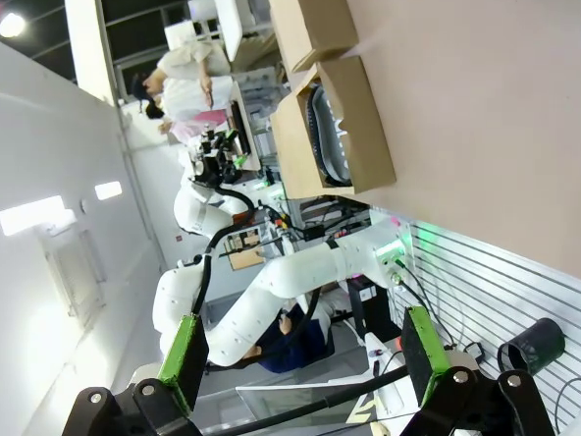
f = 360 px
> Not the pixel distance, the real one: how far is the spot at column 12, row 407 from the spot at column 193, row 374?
2.19 m
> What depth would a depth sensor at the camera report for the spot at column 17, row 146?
2.23 m
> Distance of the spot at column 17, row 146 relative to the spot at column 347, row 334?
4.20 m
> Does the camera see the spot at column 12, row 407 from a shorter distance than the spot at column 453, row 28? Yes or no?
No
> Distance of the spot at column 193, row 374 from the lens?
0.11 m
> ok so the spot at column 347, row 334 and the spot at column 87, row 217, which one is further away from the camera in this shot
The spot at column 347, row 334
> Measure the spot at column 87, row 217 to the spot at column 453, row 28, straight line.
3.89 m
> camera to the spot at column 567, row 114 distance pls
0.25 m
